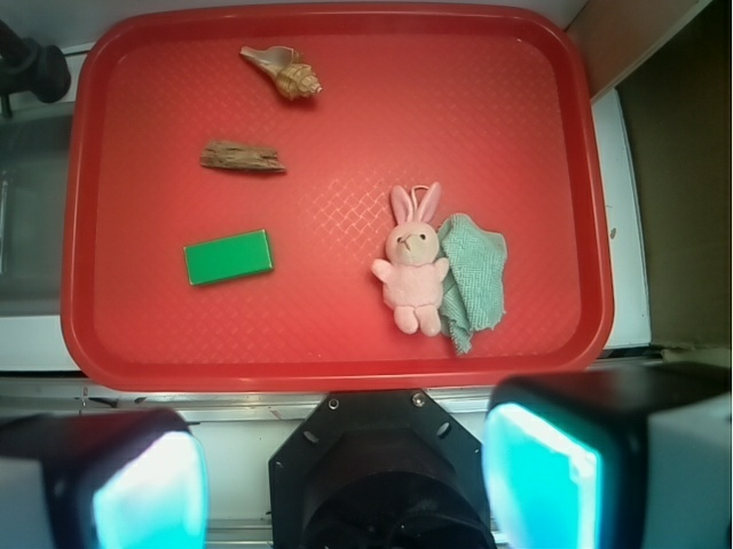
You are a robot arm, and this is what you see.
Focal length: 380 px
Operator: Which sits in front relative to the camera, the red tray or the pink bunny?
Robot: The pink bunny
Operator: Would a 2.6 inches slot accommodate the green block widthwise?
Robot: Yes
Operator: Give me the direct distance from the shell at pixel column 282, row 71 to the red tray at pixel column 537, row 137. (Unit: inches)
Robot: Approx. 8.1 inches
